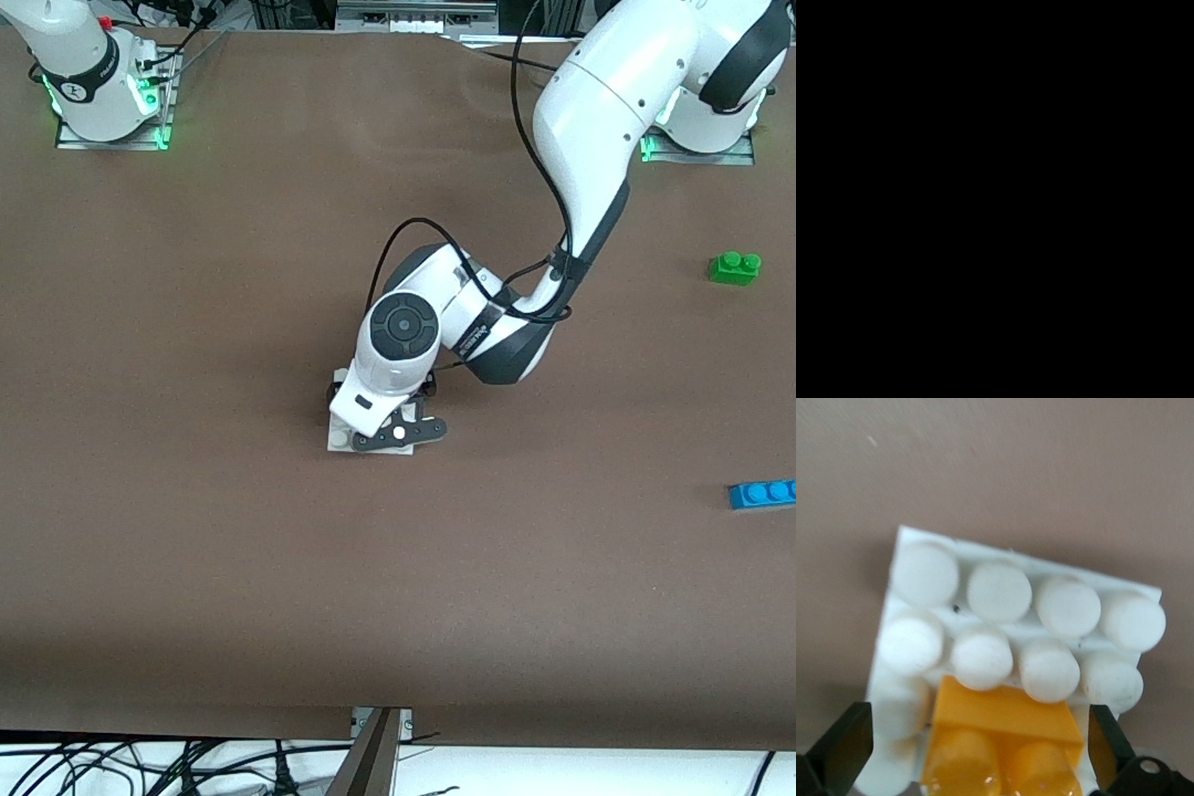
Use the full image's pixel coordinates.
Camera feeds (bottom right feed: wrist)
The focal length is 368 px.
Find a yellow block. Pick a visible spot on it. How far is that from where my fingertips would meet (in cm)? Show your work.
Where the fingertips would meet: at (981, 711), depth ≈ 16.4 cm
Yellow block: at (1002, 730), depth ≈ 14.5 cm
Ahead = object depth − fingertip depth = 14.5 − 16.4 = -1.9 cm
Right of the fingertips ≈ 0.9 cm
Down from the fingertips ≈ 0.0 cm
Straight-line distance = √(ahead² + right² + down²) = √((-1.9)² + 0.9² + 0.0²) = 2.1 cm
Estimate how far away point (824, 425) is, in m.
0.157
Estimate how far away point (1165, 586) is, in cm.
18.7
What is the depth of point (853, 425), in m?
0.158
